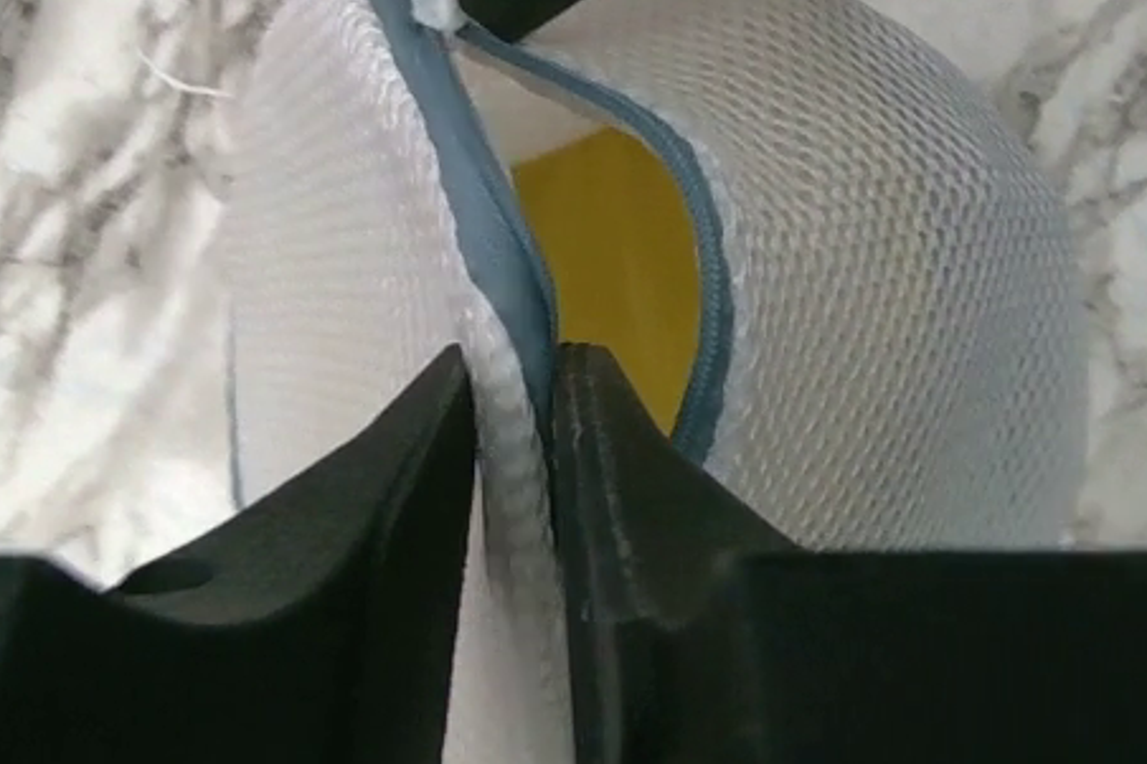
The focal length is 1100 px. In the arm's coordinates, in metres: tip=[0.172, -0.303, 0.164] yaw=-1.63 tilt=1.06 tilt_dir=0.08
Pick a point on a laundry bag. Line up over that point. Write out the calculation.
Laundry bag: at (907, 267)
Spot straight below the gripper: (674, 390)
Gap right in the image ~ 0.052 m
Gap up in the image ~ 0.014 m
Image right, in the arm's axes = (cos(yaw), sin(yaw)) = (cos(-1.63), sin(-1.63)) = (-0.059, -0.998)
Image up, in the arm's axes = (-sin(yaw), cos(yaw)) = (0.998, -0.059)
Move = gap right * image right + gap up * image up = 0.052 * (-0.059, -0.998) + 0.014 * (0.998, -0.059) = (0.011, -0.053) m
New position = tip + move = (0.172, -0.303) + (0.011, -0.053) = (0.183, -0.356) m
Length of the move = sqrt(0.011**2 + (-0.053)**2) = 0.054 m
Lined up before moving (within 0.02 m)? 0.054 >= 0.02, so no
